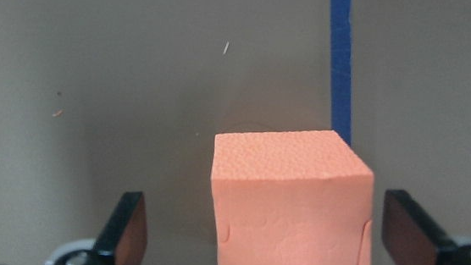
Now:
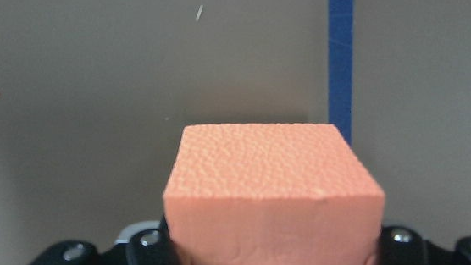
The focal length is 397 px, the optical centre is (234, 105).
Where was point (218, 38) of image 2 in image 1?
[241, 68]
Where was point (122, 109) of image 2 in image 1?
[161, 125]
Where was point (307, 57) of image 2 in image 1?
[313, 84]
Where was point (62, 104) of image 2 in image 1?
[112, 121]
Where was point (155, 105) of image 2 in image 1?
[188, 122]
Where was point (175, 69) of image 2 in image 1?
[206, 92]
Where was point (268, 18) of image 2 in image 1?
[282, 52]
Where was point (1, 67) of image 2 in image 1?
[65, 90]
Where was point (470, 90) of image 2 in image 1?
[451, 111]
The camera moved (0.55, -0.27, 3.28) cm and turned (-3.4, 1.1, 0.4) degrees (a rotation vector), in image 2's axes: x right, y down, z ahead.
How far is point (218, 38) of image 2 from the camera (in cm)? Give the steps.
Match in image 1: (241, 68)
Lens distortion: small
With the camera's turn undone = (241, 68) rotated by (3.4, -1.1, -0.4) degrees = (233, 44)
Disparity in x = 233 − 218 = 15 px
Pixels from centre = 233 − 234 = -1 px
Depth = (focal length × move right − pixels from centre × move ahead) ÷ disparity = (397 × 0.55 − (-1) × 3.28) ÷ 15 = (218.35 − (-3.28)) ÷ 15 = 221.63 ÷ 15 = 14.8 cm
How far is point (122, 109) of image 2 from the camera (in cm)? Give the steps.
Match in image 1: (161, 125)
Lens distortion: small
With the camera's turn undone = (161, 125) rotated by (3.4, -1.1, -0.4) degrees = (153, 102)
Disparity in x = 153 − 122 = 31 px
Pixels from centre = 153 − 234 = -81 px
Depth = (focal length × move right − pixels from centre × move ahead) ÷ disparity = (397 × 0.55 − (-81) × 3.28) ÷ 31 = (218.35 − (-265.68)) ÷ 31 = 484.03 ÷ 31 = 15.6 cm
